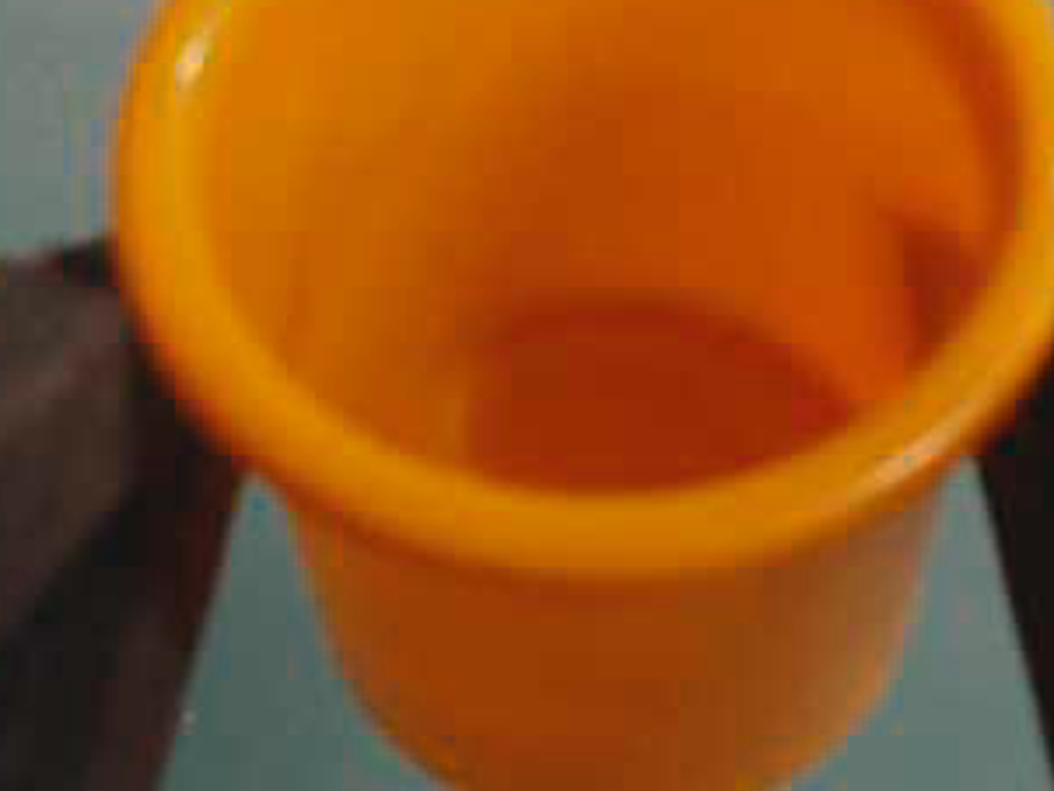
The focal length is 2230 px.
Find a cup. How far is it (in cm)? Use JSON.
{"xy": [607, 285], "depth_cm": 16.5}
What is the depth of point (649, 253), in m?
0.163
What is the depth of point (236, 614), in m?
0.265
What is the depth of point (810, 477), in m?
0.110
